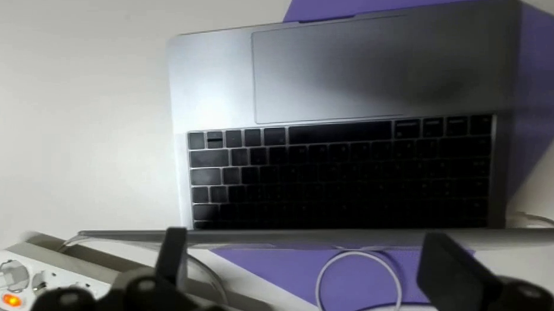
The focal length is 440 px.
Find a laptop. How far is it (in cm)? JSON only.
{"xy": [342, 116], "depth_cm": 40.2}
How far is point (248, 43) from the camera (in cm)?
41.0
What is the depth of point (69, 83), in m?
0.47
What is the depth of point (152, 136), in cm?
45.8
